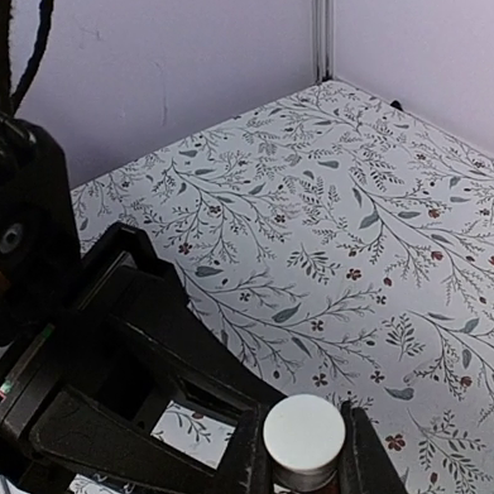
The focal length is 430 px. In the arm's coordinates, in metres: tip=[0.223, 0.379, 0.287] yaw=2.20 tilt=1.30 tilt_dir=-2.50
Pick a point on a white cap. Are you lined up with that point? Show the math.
White cap: at (303, 428)
Where the gripper would land if lowered vertically: (304, 426)
Gap right in the image ≈ 0.000 m
Gap up in the image ≈ -0.009 m
Image right, in the arm's axes = (cos(yaw), sin(yaw)) = (cos(2.20), sin(2.20)) = (-0.589, 0.808)
Image up, in the arm's axes = (-sin(yaw), cos(yaw)) = (-0.808, -0.589)
Move = gap right × image right + gap up × image up = 0.000 × (-0.589, 0.808) + (-0.009) × (-0.808, -0.589) = (0.007, 0.005) m
New position = tip + move = (0.223, 0.379) + (0.007, 0.005) = (0.230, 0.384) m
Length of the move = √(0.007² + 0.005²) = 0.009 m
Lined up (within 0.02 m)? 0.009 < 0.02, so yes
